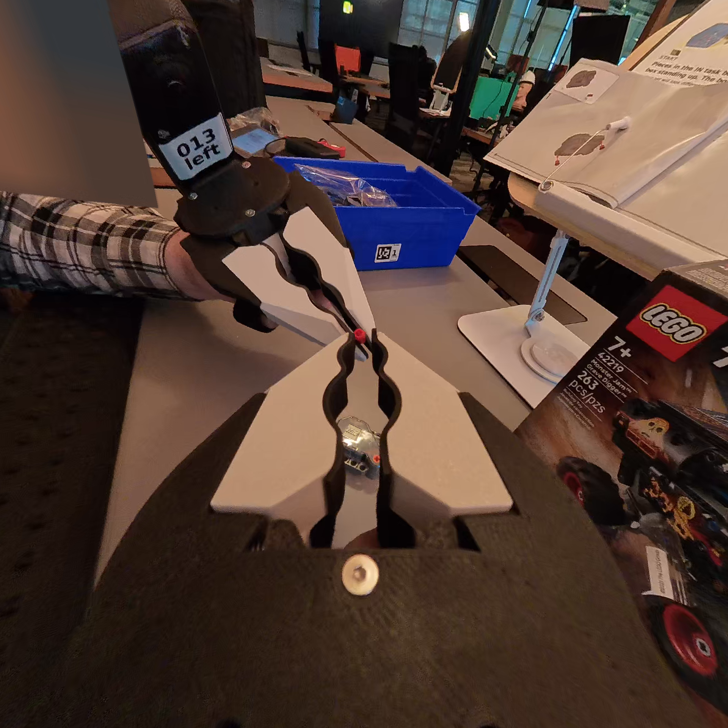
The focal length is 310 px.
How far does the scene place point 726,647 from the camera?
163 millimetres

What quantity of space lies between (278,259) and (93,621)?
0.543ft

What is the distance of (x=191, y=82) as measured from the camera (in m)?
0.146

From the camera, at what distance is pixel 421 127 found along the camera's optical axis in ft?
8.293

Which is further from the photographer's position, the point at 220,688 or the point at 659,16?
the point at 659,16

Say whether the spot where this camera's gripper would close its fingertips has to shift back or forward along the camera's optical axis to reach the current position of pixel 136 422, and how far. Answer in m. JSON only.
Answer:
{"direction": "forward", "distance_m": 0.109}

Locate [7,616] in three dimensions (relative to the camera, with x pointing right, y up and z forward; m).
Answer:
(-0.184, -0.130, 0.157)

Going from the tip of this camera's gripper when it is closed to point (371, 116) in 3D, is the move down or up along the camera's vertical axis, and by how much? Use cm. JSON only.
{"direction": "up", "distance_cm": 391.7}

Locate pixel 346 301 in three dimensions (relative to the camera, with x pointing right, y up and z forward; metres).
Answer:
(-0.010, 0.034, 0.165)

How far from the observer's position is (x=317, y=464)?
0.236ft

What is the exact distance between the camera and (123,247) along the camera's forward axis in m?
0.284

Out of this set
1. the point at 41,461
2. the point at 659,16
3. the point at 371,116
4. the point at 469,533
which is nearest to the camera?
the point at 469,533

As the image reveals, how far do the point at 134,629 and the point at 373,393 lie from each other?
28.0 centimetres

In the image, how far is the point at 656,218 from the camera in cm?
24.8

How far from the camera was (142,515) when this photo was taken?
0.062 m

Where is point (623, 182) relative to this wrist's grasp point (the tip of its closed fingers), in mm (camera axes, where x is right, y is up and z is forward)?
(225, 143, 113)

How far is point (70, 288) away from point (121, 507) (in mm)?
247

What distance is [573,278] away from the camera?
2.038 meters

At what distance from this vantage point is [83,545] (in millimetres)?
190

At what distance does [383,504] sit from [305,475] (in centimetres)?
19.1

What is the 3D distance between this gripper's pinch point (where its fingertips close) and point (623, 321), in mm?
155

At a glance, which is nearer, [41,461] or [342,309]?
[342,309]

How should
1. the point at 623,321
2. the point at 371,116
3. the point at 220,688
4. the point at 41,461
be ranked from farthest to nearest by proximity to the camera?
the point at 371,116 > the point at 41,461 > the point at 623,321 > the point at 220,688

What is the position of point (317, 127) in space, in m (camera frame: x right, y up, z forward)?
(-0.168, 0.858, 1.107)

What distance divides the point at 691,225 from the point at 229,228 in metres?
0.336

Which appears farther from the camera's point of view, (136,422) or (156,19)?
(136,422)

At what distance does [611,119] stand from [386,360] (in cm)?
38.9
